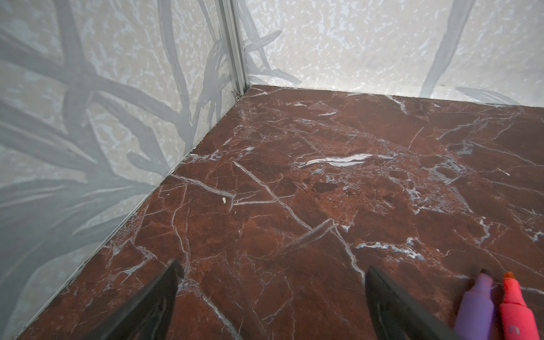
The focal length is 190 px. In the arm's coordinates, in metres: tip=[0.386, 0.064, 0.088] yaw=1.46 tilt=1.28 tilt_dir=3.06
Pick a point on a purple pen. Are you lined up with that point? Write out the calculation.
Purple pen: pixel (475, 315)
Where the gripper would land if lowered straight down: (279, 318)
Error right in the image ≈ 0.132 m
Error up in the image ≈ -0.004 m
Image right, in the arm's axes = (cos(yaw), sin(yaw)) = (cos(1.46), sin(1.46)) = (0.111, 0.994)
Image up, in the arm's axes = (-sin(yaw), cos(yaw)) = (-0.994, 0.111)
Move = error right × image right + error up × image up = 0.132 × (0.111, 0.994) + (-0.004) × (-0.994, 0.111) = (0.019, 0.131) m
Target = tip + move = (0.386, 0.064) + (0.019, 0.131) = (0.405, 0.195) m
Distance to move = √(0.019² + 0.131²) = 0.132 m
Lined up (within 0.02 m)? 0.132 ≥ 0.02, so no
